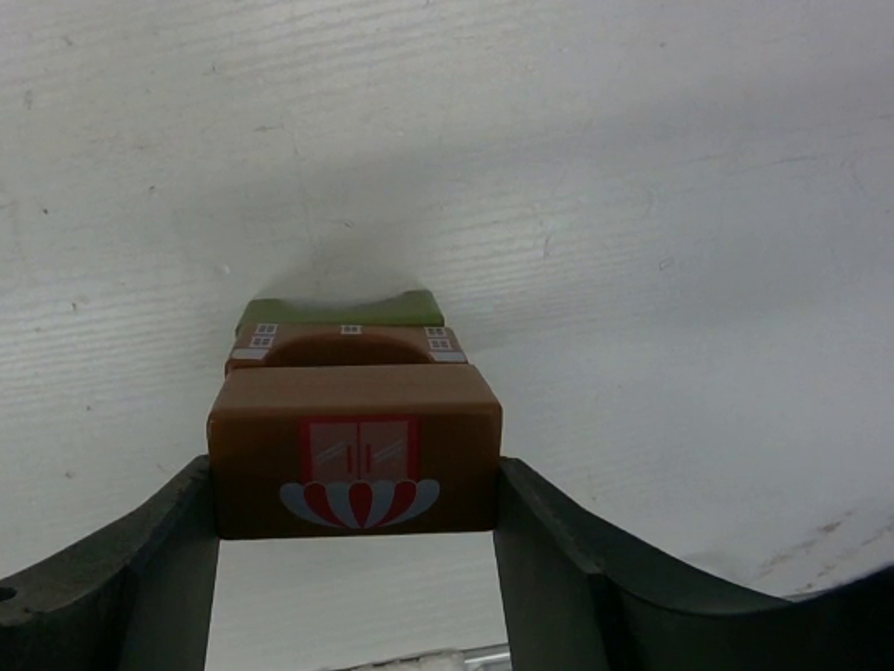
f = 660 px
If a background remover erased everything farther away than the nearer of the green block located at x=415, y=309 and the brown block located at x=321, y=452, would the green block located at x=415, y=309 be erased?
[A] no
[B] yes
Answer:
B
Trimming the picture strip by strip from its top, does the green block located at x=415, y=309 survive longer than the brown block located at x=321, y=452?
[A] yes
[B] no
Answer:
B
